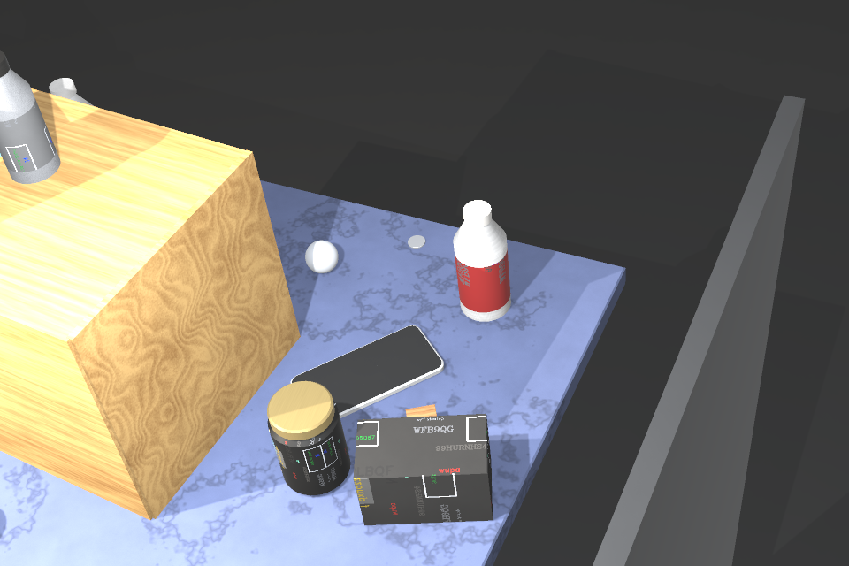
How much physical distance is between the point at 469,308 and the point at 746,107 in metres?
1.563

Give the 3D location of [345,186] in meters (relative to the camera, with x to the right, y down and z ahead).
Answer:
(-0.176, -0.215, 2.628)

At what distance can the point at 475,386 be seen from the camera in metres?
1.282

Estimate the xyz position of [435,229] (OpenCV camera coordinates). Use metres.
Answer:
(0.014, -0.066, 1.465)

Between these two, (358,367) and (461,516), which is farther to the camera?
(358,367)

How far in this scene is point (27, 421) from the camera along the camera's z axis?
46.55 inches

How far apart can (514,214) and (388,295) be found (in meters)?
1.151

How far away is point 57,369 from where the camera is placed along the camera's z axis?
1058 mm

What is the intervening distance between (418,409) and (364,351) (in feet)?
0.410

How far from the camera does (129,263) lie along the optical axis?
1070 mm

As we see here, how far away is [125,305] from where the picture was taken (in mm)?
1058

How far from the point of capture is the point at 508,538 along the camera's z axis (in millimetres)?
1951

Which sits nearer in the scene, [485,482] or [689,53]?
[485,482]

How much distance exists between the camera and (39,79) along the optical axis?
3.054m

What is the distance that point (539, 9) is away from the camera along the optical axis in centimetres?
304.9

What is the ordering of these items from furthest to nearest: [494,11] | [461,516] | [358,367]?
[494,11]
[358,367]
[461,516]

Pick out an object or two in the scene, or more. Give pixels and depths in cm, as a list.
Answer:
- ball (321,256): 140.1 cm
- box (424,470): 111.2 cm

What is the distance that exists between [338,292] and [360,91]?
60.88 inches
